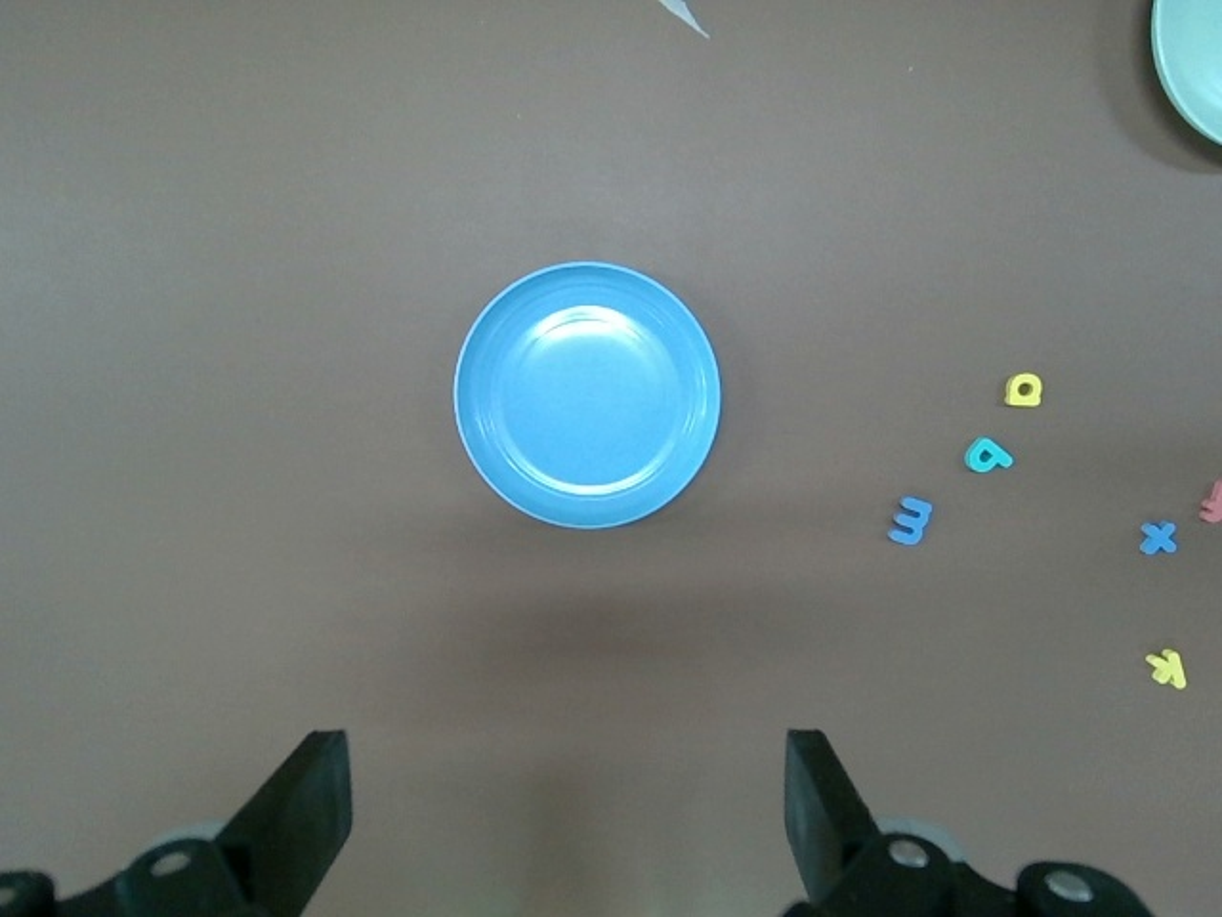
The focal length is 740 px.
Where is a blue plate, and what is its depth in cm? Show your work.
Pixel: (587, 386)
Endpoints: (587, 262), (587, 528)
Size in the image = 528 - 262 = 266 px
True size: about 19.7 cm
Depth = focal length * true size / size in the image = 740 * 19.7 / 266 = 54.8 cm
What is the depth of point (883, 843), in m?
0.11
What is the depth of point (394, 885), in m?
0.65
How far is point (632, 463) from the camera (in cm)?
57.1
